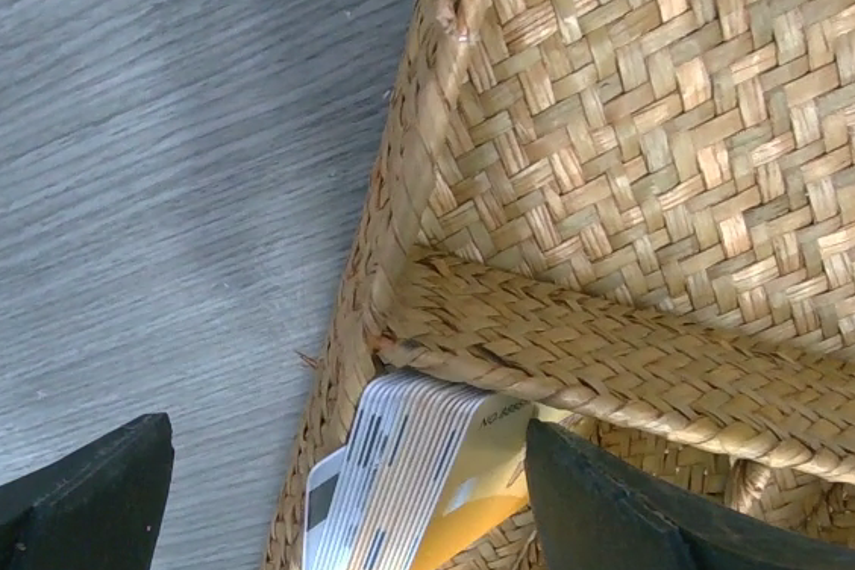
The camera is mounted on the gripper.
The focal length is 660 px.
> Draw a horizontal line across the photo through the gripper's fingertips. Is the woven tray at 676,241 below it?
no
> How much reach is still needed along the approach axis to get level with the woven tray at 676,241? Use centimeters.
4.7 centimeters
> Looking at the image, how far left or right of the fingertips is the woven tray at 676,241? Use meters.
0.086 meters right
